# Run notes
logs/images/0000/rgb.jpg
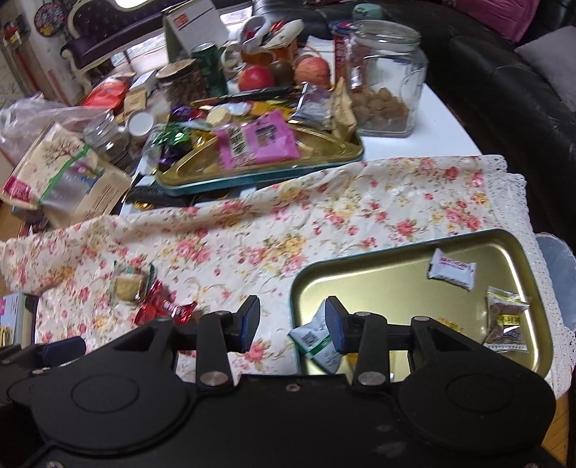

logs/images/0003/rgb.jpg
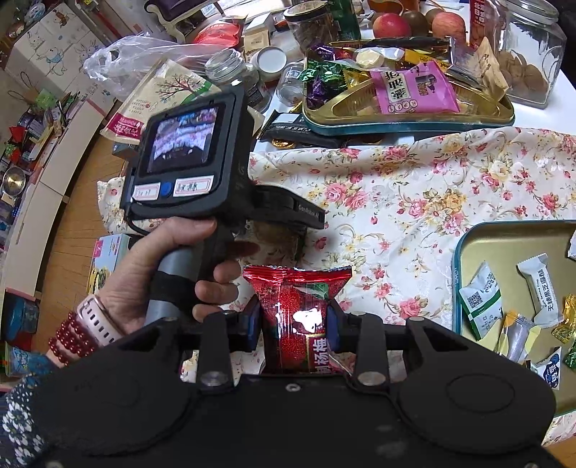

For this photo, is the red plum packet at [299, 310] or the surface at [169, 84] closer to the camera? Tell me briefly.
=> The red plum packet at [299, 310], it seems.
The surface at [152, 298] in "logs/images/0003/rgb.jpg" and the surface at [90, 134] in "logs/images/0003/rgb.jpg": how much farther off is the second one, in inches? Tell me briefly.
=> By about 53.2 inches.
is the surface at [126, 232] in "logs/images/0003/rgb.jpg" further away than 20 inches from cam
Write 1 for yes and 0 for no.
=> 0
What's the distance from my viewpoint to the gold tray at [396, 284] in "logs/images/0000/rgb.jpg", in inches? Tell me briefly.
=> Looks like 11.4 inches.
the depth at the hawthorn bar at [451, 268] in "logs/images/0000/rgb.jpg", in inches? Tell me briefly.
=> 10.8 inches or so.
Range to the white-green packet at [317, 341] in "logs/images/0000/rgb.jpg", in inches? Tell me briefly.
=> 9.2 inches or so.
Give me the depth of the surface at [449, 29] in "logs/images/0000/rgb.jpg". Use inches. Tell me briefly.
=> Close to 26.1 inches.
